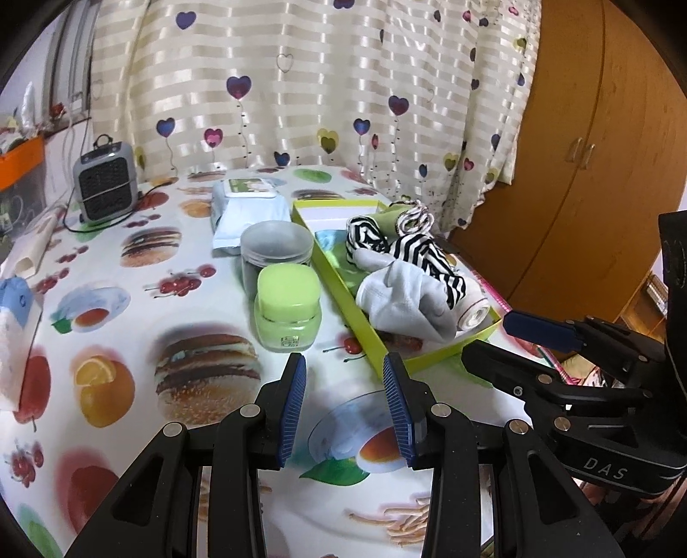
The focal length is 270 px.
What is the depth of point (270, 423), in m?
0.07
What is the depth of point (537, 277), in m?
0.79
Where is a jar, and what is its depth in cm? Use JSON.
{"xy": [287, 301], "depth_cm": 18.2}
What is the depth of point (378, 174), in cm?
77.7
